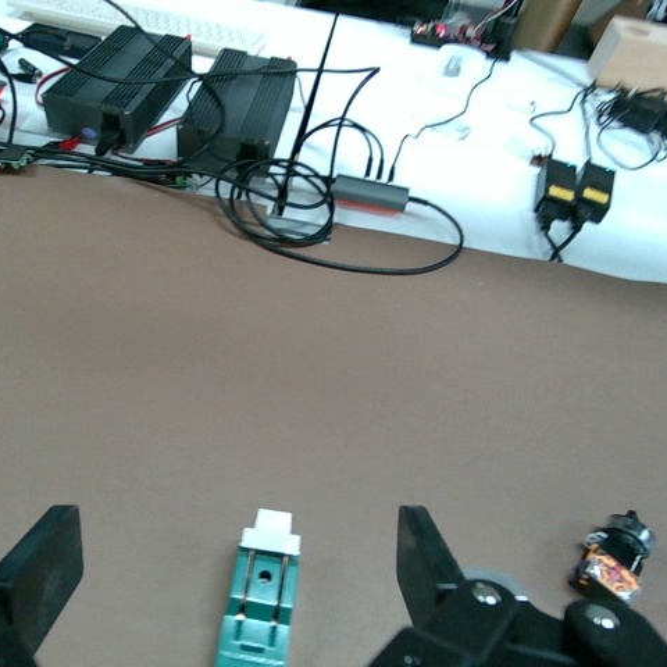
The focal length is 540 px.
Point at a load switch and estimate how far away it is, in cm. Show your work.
Position in the image: (264, 599)
Endpoints: (231, 586), (294, 594)
Span in pixels = sqrt((294 - 231)^2 + (594 - 586)^2) = 64 px
Actual span ≈ 4.0 cm
Distance = focal length * actual span / span in pixels = 540 * 4.0 / 64 = 33.8 cm
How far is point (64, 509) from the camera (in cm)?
14.4
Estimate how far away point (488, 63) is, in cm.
102.9
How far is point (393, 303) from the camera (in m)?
0.576
